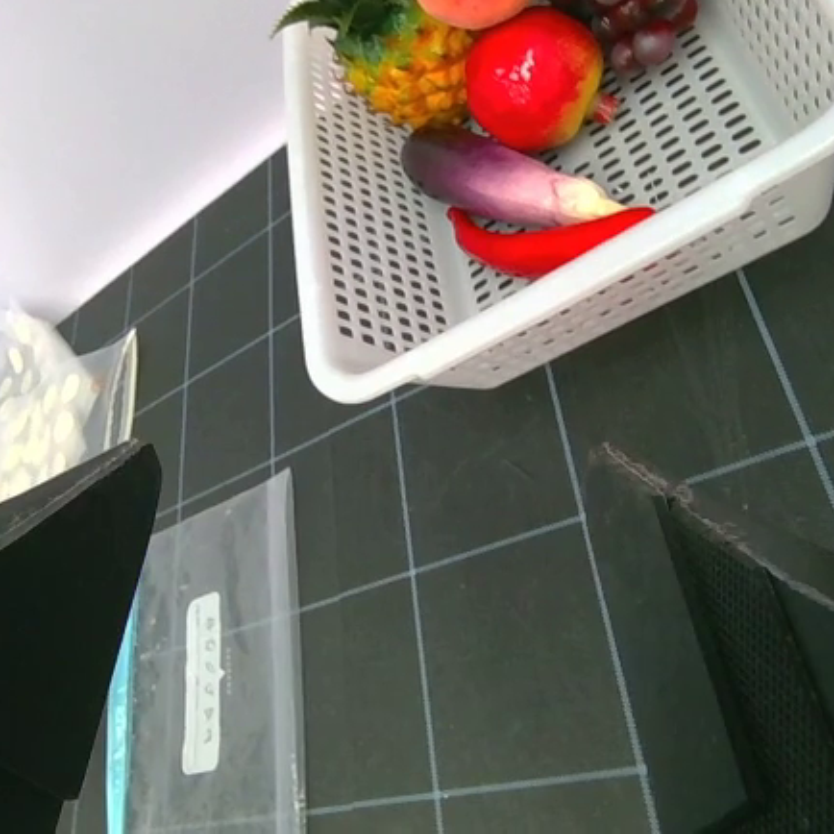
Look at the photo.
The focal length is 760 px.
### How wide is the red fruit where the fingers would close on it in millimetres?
72 millimetres

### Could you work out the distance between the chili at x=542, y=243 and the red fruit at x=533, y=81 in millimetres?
85 millimetres

